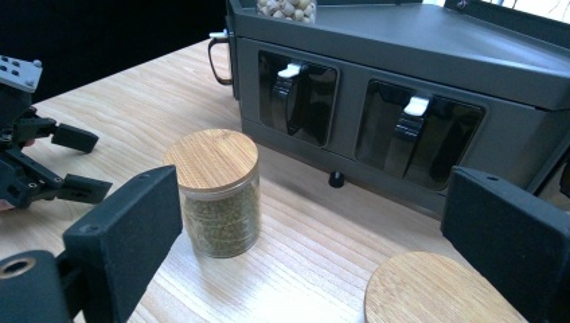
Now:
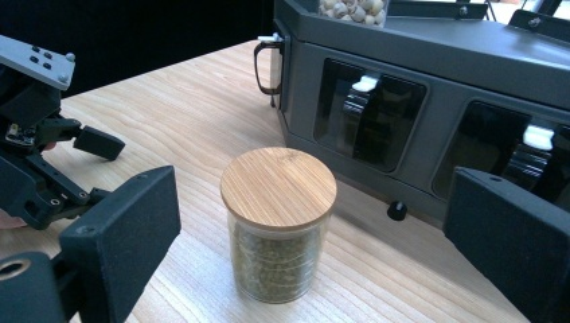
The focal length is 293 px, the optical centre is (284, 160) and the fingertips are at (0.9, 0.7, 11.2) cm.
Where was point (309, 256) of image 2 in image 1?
[242, 214]
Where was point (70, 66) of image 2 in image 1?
[37, 71]
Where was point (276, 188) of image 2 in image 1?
[207, 161]
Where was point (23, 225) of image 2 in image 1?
[10, 208]
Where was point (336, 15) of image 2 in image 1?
[269, 11]
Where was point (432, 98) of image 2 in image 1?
[342, 80]
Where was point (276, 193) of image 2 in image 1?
[206, 164]
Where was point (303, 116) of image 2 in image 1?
[250, 102]
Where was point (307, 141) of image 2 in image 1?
[256, 124]
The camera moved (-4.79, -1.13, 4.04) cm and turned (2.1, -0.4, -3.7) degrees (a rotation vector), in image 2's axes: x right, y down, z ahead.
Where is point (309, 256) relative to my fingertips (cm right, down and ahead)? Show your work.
Match in image 1: (242, 214)
Lens distortion: small
Without the rotation = (242, 214) rotated by (-2.1, 0.4, 3.7) degrees = (240, 222)
Disparity in x = 240 - 309 = -69 px
Pixels from centre = 240 - 284 = -44 px
Depth = (focal length · move right - pixels from centre · move ahead) / disparity = (293 · (-4.79) - (-44) · 4.04) / (-69) = (-1403.47 - (-177.76)) / (-69) = -1225.71 / (-69) = 17.8 cm
Right of the camera = (x - centre x) · depth / focal length = (309 - 284) · 17.8 / 293 = 1.5 cm
Down from the camera = (y - centre y) · depth / focal length = (256 - 160) · 17.8 / 293 = 5.8 cm
From the fingertips = (right, down, depth) - fingertips = (1.5, 5.8, 17.8) - (0.9, 0.7, 11.2) = (0.6, 5.1, 6.6) cm
Would the fingertips close on that exact spot? no
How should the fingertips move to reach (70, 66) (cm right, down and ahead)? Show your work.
Match in image 1: (37, 71)
Lens distortion: small
Without the rotation = (37, 71) rotated by (-2.1, 0.4, 3.7) degrees = (49, 68)
Disparity in x = 49 - 70 = -21 px
Pixels from centre = 49 - 284 = -235 px
Depth = (focal length · move right - pixels from centre · move ahead) / disparity = (293 · (-4.79) - (-235) · 4.04) / (-21) = (-1403.47 - (-949.4)) / (-21) = -454.07 / (-21) = 21.6 cm
Right of the camera ≈ -16.0 cm
Down from the camera ≈ -7.0 cm
From the fingertips = (right, down, depth) - fingertips = (-16.0, -7.0, 21.6) - (0.9, 0.7, 11.2) = (-16.9, -7.7, 10.4) cm
Would the fingertips close on that exact spot? no
